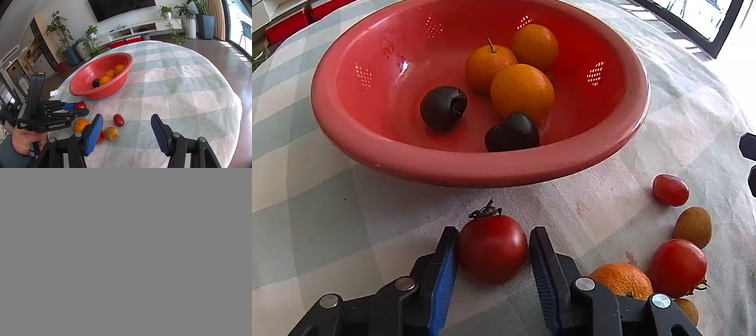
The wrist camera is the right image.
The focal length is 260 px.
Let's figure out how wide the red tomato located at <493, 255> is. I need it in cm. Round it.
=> 3 centimetres
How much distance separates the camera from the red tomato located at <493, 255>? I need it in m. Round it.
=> 0.10 metres
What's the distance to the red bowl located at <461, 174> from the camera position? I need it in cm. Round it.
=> 8 centimetres
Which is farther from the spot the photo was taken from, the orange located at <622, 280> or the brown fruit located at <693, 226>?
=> the brown fruit
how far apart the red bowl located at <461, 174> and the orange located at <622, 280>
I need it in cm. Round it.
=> 8 centimetres
